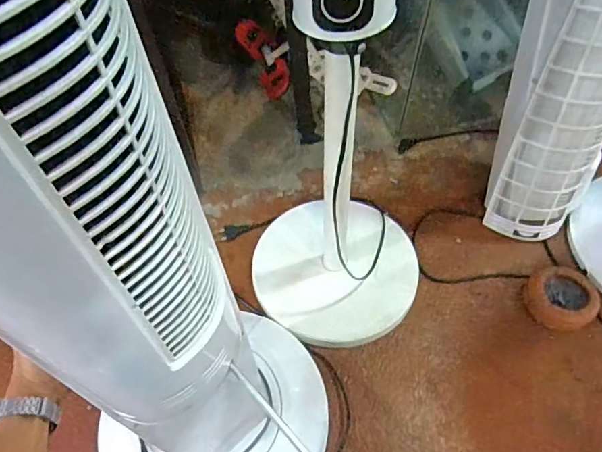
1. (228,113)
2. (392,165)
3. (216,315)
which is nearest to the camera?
(216,315)

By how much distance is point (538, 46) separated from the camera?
70.5 cm

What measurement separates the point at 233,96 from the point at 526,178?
0.684 meters

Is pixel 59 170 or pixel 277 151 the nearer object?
pixel 59 170

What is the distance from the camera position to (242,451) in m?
0.662

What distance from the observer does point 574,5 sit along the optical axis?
63.3cm

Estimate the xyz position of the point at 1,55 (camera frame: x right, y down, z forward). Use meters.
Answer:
(-0.096, -0.054, 0.151)

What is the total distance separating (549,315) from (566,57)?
0.396 metres

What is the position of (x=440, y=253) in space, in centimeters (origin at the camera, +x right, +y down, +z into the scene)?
(25.4, 5.0, 89.0)

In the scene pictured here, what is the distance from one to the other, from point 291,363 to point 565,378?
0.427 meters

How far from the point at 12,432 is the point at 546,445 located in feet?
2.281

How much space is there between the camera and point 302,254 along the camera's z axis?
87.7 centimetres

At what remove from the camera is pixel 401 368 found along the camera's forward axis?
772 mm

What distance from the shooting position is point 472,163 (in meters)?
1.017

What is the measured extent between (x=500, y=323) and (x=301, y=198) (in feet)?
1.433

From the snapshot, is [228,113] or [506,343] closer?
[506,343]

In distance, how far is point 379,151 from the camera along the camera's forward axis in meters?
1.036

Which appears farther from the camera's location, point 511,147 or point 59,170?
point 511,147

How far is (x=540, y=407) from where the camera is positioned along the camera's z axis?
2.420 feet

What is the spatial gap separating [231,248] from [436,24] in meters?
0.617

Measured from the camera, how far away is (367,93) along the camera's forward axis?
1106 mm

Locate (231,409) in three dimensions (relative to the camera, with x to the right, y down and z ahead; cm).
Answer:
(-9.2, 24.4, 62.6)

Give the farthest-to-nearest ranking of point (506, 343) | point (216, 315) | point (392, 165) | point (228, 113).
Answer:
point (228, 113) > point (392, 165) > point (506, 343) > point (216, 315)
